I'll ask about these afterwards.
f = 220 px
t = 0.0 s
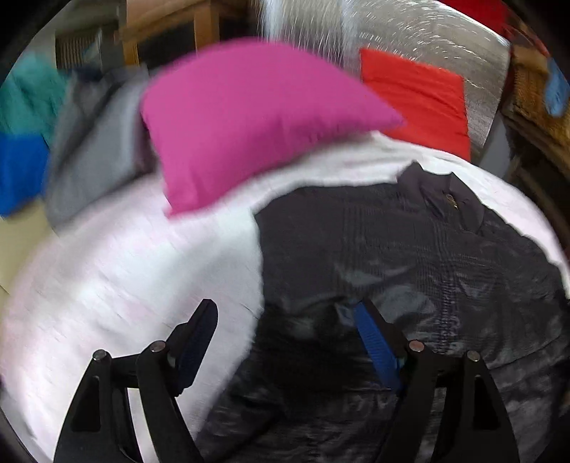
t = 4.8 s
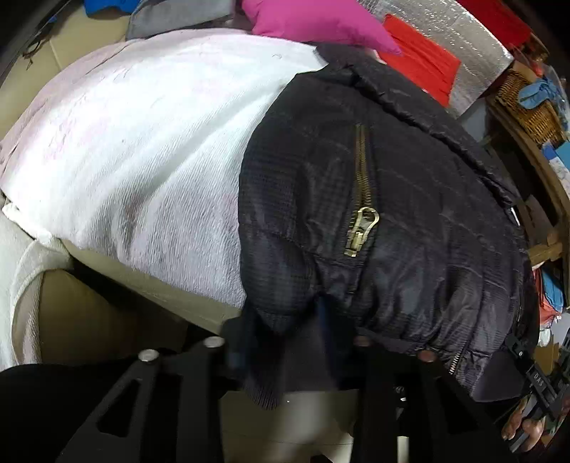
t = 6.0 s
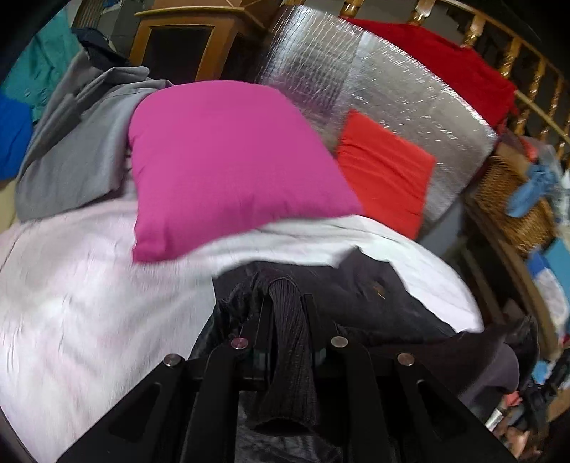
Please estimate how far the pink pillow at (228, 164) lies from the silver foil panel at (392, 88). 72.8 cm.
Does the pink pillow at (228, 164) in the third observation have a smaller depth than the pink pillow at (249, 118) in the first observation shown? Nope.
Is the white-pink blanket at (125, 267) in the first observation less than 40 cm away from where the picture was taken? Yep.
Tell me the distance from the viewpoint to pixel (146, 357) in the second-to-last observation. 6.1 cm.
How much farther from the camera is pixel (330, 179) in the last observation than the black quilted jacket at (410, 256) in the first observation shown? 19.8 cm.
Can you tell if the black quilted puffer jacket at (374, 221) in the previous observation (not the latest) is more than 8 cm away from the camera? Yep.
